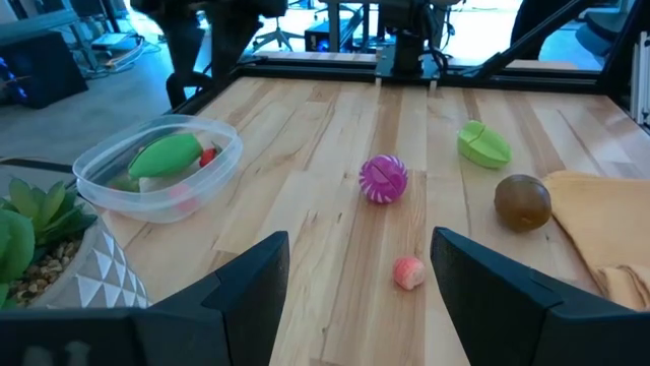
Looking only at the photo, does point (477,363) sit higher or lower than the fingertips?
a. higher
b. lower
b. lower
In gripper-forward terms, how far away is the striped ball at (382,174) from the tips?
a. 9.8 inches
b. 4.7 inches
a. 9.8 inches
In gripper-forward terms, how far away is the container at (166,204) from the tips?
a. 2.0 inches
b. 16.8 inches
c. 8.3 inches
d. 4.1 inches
c. 8.3 inches
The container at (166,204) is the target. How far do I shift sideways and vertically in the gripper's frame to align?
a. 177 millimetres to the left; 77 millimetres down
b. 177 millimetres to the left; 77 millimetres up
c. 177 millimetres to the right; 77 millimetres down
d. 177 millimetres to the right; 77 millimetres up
a. 177 millimetres to the left; 77 millimetres down
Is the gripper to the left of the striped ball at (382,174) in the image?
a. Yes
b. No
a. Yes
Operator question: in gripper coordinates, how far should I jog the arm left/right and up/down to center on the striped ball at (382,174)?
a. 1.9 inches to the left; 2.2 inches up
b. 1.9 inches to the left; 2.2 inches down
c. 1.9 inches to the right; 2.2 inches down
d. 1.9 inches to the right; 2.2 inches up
c. 1.9 inches to the right; 2.2 inches down
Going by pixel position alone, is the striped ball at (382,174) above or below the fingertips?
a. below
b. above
b. above
